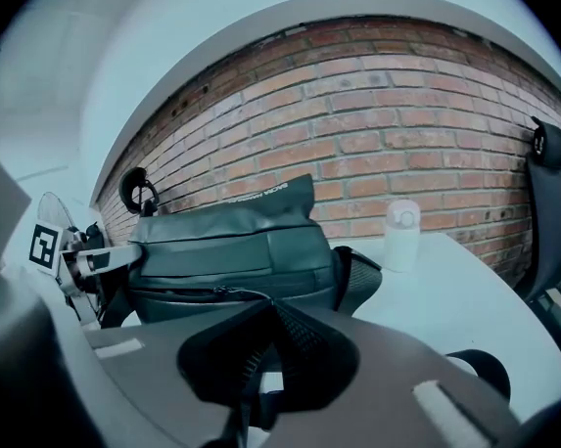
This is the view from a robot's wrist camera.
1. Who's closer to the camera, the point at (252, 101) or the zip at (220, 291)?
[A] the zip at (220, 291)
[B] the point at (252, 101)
A
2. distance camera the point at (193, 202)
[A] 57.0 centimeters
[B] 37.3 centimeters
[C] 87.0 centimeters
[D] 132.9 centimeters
A
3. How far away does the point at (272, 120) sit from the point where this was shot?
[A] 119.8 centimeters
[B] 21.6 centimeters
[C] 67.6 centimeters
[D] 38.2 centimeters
D
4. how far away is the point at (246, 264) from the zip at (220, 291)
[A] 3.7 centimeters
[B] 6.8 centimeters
A
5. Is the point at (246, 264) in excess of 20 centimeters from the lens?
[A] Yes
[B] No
B
